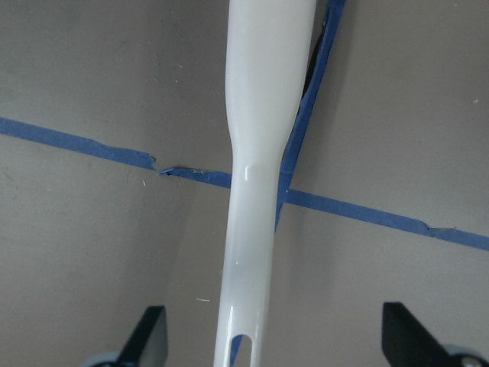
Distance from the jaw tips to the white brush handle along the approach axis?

0.3 in

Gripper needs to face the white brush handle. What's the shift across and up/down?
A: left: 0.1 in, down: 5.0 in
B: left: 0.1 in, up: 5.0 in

B

